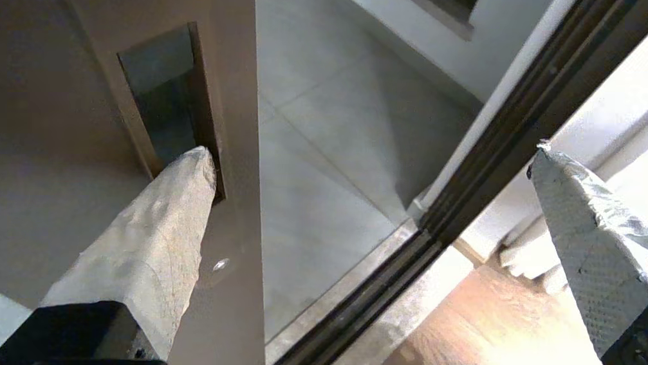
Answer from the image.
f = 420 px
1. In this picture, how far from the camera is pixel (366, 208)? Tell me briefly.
The depth is 137 centimeters.
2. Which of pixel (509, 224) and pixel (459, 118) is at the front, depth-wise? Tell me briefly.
Pixel (509, 224) is closest.
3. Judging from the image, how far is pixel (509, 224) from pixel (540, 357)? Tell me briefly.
About 40 centimeters.
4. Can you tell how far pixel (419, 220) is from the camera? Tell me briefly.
Around 130 centimeters.
